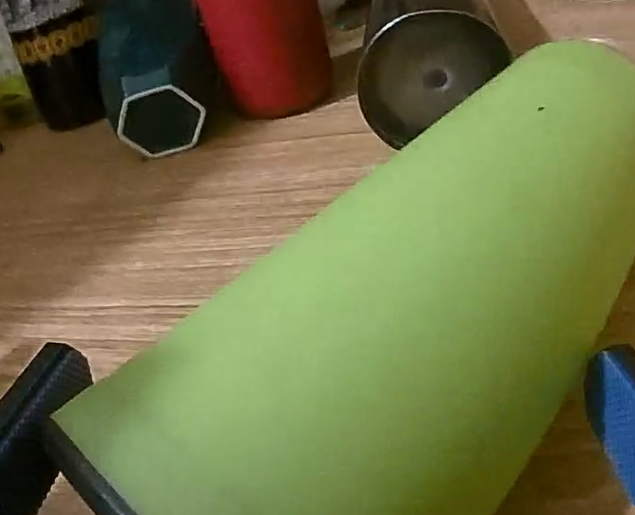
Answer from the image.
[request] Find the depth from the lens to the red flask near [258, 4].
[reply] 25.8 cm
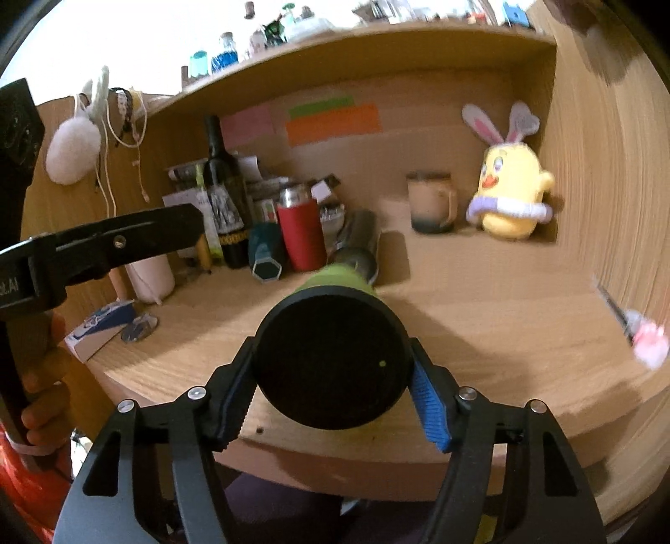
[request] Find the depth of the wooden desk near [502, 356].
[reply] 17.2 cm
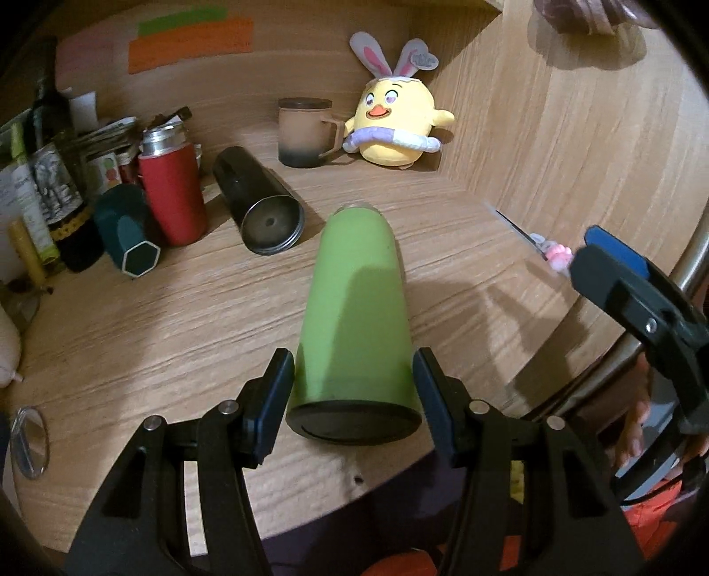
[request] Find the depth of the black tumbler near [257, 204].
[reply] 21.6 cm
